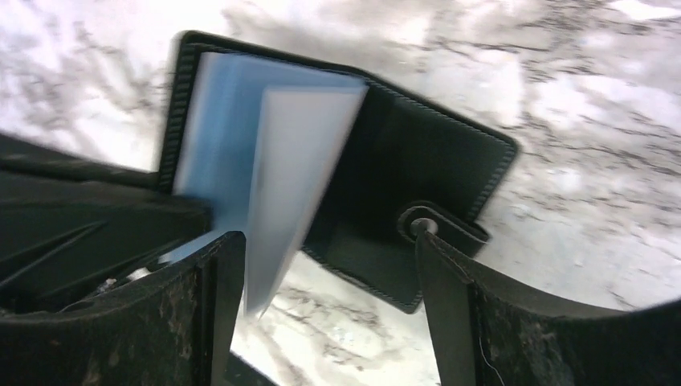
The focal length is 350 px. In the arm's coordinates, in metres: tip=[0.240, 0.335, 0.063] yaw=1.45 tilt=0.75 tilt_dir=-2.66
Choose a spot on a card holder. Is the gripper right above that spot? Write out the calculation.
Card holder: at (424, 158)
Spot straight below the gripper: (368, 212)
Offset right in the image ≈ 0.028 m
Offset up in the image ≈ 0.031 m
Image right, in the arm's axes = (cos(yaw), sin(yaw)) = (cos(1.45), sin(1.45)) = (0.121, 0.993)
Image up, in the arm's axes = (-sin(yaw), cos(yaw)) = (-0.993, 0.121)
Move = offset right × image right + offset up × image up = 0.028 × (0.121, 0.993) + 0.031 × (-0.993, 0.121) = (-0.027, 0.032) m
Target = tip + move = (0.240, 0.335) + (-0.027, 0.032) = (0.213, 0.367) m
Length of the move = √((-0.027)² + 0.032²) = 0.042 m
Lined up (within 0.02 m)? 0.042 ≥ 0.02, so no
